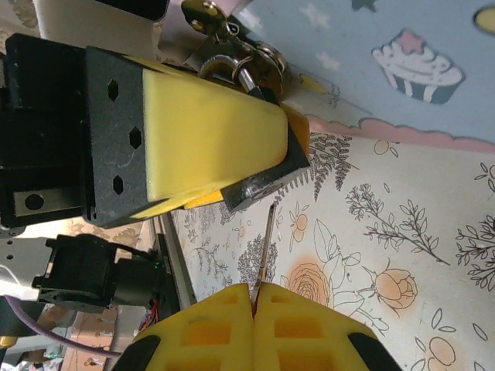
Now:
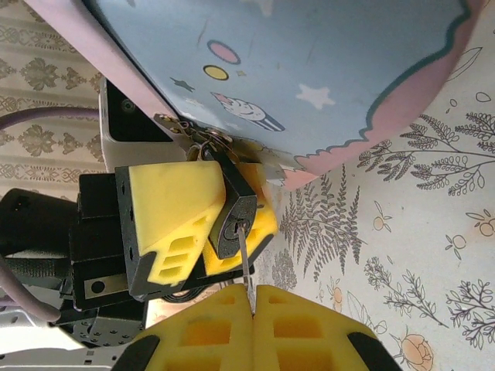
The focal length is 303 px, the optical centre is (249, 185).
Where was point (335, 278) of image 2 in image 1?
[302, 204]
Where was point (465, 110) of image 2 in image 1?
out of view
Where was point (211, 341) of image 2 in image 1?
on the gripper
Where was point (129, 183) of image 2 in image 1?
moved
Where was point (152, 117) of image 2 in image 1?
moved
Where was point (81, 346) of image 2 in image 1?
out of view
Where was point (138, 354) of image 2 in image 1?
on the gripper
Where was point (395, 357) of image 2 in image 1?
[363, 291]
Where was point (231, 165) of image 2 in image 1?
moved
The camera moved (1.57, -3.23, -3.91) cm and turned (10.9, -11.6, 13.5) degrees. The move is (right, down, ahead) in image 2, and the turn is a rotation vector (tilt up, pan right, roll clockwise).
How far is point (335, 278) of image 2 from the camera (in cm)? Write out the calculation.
Match in image 1: (302, 204)
Lens distortion: small
Without the rotation = (302, 204) rotated by (-10.9, 11.6, -13.5) degrees = (381, 244)
Shift in x = 381 - 335 = 46 px
Pixels from centre = 381 - 249 = 132 px
Depth = (focal length * move right - pixels from centre * move ahead) / shift = (303 * 1.57 - 132 * (-3.91)) / 46 = (475.71 - (-516.12)) / 46 = 991.83 / 46 = 21.6 cm
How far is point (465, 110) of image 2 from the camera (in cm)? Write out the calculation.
Match in image 1: out of view, so can't triangulate
Estimated depth: about 12.3 cm
